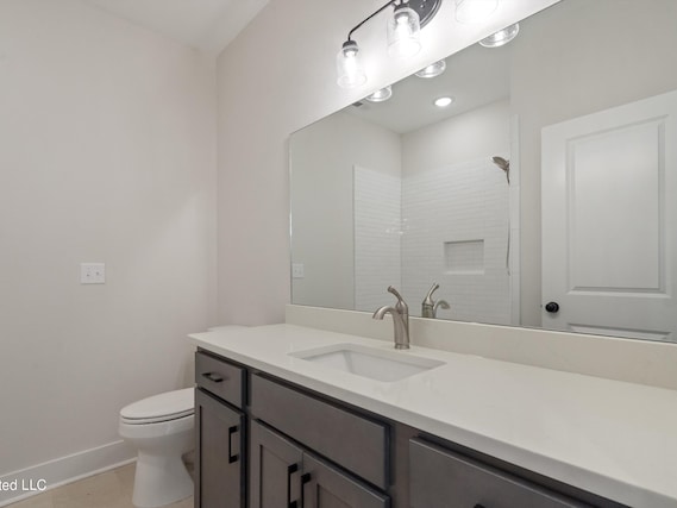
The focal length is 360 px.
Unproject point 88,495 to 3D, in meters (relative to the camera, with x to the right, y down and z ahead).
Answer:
(-1.26, 1.21, 1.75)

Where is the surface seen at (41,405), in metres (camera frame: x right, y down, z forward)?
(-1.56, 0.79, 1.82)

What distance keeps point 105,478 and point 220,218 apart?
166cm

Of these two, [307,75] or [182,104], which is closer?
[307,75]

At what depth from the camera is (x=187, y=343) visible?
2.38 m

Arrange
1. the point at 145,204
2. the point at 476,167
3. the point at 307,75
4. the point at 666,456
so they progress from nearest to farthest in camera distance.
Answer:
the point at 666,456 → the point at 476,167 → the point at 307,75 → the point at 145,204

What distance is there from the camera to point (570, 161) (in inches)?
38.8

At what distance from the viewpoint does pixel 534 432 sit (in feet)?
1.92

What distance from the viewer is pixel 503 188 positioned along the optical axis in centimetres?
114

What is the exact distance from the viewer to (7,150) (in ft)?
5.74

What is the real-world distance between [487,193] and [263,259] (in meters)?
1.32

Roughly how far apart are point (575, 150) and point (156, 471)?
2.13 meters

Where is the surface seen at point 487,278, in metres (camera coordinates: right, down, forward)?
(0.47, 0.08, 1.17)

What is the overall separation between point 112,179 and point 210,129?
2.54ft

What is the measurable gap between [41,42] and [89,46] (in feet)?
0.76

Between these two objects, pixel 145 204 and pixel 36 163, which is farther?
pixel 145 204

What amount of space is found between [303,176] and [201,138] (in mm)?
1113

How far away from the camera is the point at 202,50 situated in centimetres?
249

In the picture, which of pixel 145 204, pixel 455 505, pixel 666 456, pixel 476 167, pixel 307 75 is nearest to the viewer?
pixel 666 456

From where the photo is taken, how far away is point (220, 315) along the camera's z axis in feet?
8.17

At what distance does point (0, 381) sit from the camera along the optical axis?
171cm

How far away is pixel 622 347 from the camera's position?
87 cm
